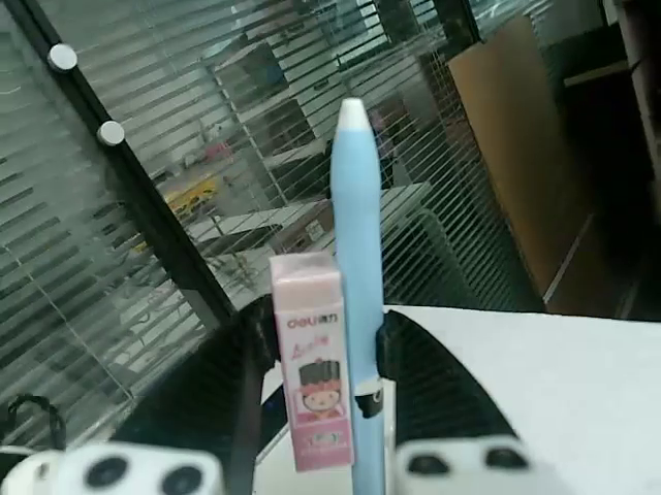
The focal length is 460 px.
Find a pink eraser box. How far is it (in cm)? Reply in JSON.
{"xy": [311, 411], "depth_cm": 13.0}
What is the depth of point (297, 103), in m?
0.837
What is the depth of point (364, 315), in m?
0.126
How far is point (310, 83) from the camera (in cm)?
85.4
